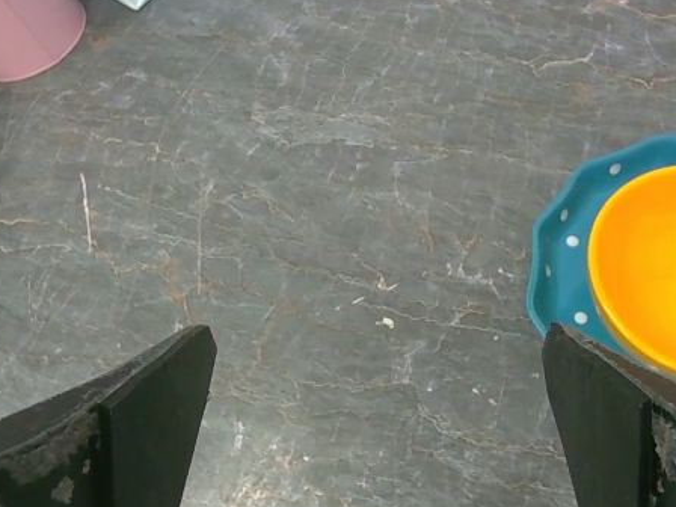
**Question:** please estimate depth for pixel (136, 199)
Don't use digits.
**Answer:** forty-three centimetres

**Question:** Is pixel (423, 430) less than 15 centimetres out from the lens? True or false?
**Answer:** false

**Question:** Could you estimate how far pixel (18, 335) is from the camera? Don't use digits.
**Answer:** thirty-nine centimetres

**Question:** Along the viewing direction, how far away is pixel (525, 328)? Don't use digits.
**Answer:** thirty-three centimetres

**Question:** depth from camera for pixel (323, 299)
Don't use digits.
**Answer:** thirty-six centimetres

